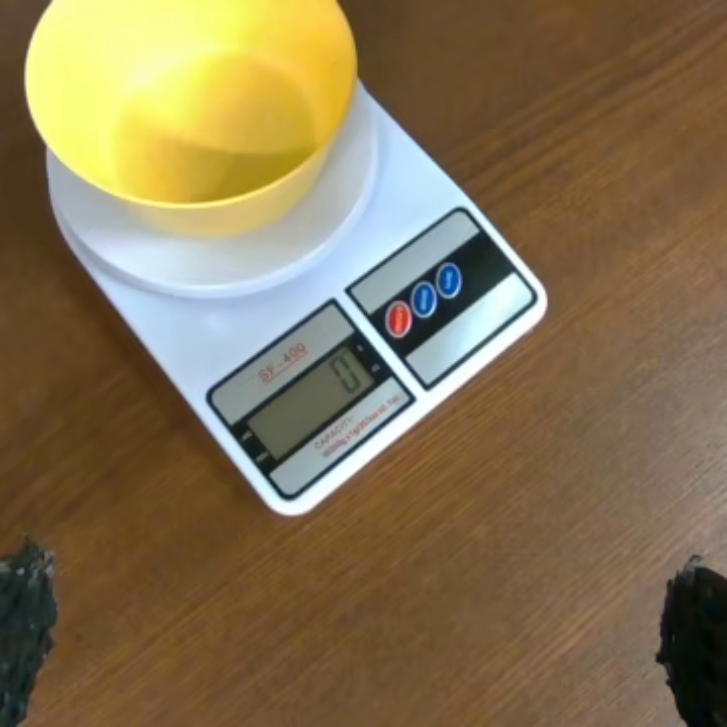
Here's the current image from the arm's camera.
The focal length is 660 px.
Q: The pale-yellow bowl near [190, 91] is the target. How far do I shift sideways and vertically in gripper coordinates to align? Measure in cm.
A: 7.7cm to the left, then 5.4cm up.
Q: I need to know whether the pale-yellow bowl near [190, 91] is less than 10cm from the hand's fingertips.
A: No.
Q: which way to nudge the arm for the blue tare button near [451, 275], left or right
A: Right.
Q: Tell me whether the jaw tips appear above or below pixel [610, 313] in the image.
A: Below.
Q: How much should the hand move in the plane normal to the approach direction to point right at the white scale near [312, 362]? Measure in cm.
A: 2.3cm to the left, then 4.7cm down.
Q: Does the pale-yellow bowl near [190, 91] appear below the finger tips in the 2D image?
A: No.
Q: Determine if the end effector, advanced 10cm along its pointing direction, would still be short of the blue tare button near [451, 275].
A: Yes.
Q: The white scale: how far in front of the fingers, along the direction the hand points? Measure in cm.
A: 17.5cm.
